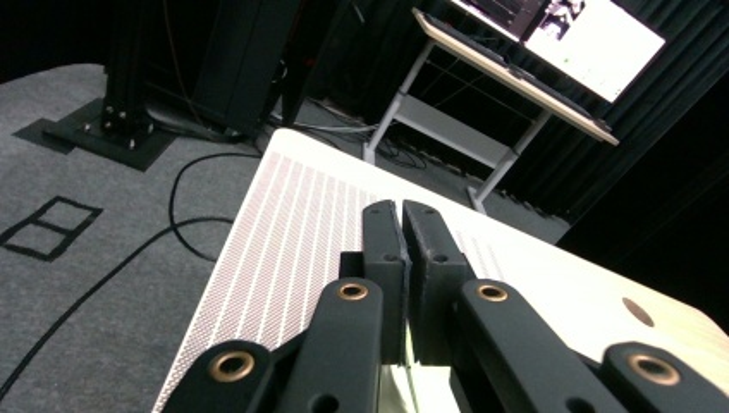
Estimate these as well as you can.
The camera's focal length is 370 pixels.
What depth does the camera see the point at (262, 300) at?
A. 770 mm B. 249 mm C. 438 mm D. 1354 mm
B
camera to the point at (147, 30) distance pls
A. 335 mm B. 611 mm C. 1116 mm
C
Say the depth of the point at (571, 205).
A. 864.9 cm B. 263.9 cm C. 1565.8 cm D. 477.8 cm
B
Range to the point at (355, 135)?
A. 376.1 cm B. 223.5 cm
B
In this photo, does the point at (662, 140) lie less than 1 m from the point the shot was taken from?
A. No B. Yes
A
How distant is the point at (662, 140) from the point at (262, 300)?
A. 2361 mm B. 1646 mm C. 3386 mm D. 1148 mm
B
